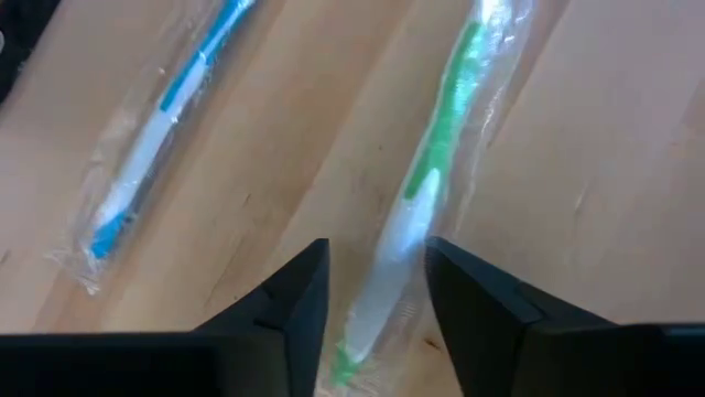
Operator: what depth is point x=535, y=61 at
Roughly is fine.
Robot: ~11 cm.
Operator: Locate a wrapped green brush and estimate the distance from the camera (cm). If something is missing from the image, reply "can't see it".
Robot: x=424, y=182, 11 cm
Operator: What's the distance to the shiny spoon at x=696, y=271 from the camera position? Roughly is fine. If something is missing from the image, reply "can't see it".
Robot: can't see it
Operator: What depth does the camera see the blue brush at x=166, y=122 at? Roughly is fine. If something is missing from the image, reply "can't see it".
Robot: ~13 cm.
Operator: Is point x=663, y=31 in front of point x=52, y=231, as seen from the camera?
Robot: Yes.
